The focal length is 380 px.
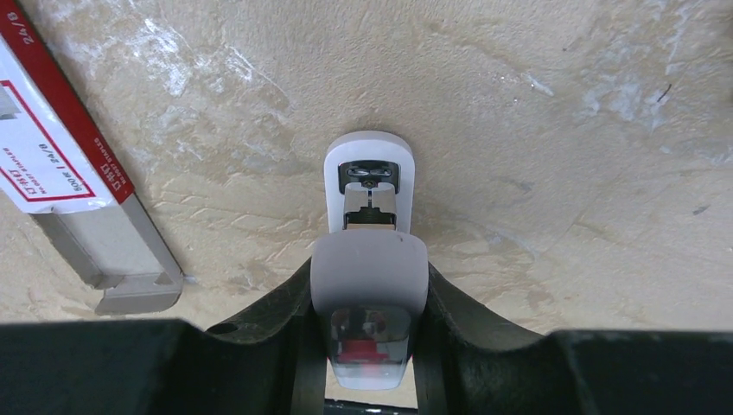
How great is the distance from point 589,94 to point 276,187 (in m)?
0.11

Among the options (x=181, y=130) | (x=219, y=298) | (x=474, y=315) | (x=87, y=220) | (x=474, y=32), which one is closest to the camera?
(x=474, y=315)

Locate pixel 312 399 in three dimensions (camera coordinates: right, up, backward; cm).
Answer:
(-1.6, -4.9, -9.9)

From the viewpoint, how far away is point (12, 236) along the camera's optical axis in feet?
0.54

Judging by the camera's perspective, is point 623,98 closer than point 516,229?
Yes

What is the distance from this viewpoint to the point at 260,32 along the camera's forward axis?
0.11m

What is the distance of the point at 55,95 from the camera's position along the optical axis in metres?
0.11

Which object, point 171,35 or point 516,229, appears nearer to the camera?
point 171,35

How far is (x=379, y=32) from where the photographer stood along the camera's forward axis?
0.11 m

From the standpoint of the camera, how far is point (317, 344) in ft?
0.34

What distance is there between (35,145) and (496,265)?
0.18 m

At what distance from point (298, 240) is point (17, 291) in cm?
15.4

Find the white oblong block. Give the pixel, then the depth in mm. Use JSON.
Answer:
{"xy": [370, 259], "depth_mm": 95}

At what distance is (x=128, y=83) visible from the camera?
11.8cm

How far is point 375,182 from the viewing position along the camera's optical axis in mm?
126

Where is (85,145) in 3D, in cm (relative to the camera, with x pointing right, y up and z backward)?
(-9.6, 2.2, -12.3)

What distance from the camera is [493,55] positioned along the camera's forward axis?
4.33 inches

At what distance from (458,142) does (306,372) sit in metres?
0.09
